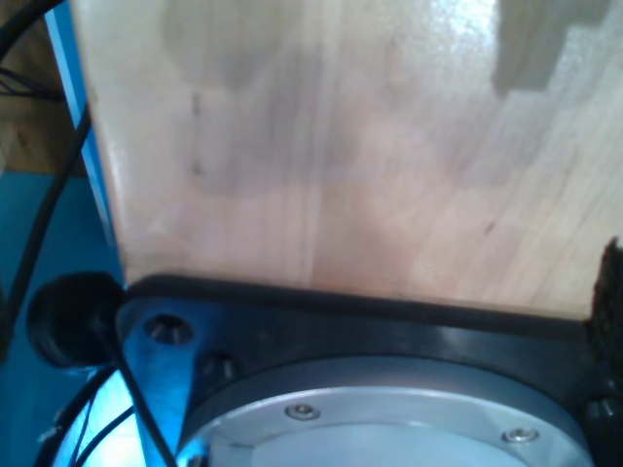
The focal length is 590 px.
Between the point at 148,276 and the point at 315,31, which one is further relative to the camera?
the point at 148,276

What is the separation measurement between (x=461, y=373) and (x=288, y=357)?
4.1cm

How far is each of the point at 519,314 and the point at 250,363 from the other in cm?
6.5

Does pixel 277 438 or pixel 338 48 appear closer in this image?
pixel 338 48

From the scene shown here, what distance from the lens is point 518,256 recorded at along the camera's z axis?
0.406 feet

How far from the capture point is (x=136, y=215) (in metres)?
0.12

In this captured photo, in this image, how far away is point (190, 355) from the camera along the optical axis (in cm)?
14.8

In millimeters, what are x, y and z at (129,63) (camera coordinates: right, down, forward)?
(-30, -29, 100)

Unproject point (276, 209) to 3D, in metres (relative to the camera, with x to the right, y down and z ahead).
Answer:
(-0.007, -0.006, 0.120)

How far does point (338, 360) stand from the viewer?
138mm

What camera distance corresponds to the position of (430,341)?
0.14 meters

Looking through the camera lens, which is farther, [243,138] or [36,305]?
[36,305]

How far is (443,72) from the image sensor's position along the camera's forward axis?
3.80 inches

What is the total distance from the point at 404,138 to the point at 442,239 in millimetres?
26

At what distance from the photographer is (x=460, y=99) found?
0.10m

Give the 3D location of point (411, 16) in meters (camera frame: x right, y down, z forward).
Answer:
(0.015, -0.034, 0.091)

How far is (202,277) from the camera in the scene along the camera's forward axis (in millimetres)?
136

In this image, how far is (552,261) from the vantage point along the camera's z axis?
124mm

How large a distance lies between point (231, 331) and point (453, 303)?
52mm

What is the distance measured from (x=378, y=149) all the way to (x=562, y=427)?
0.284ft
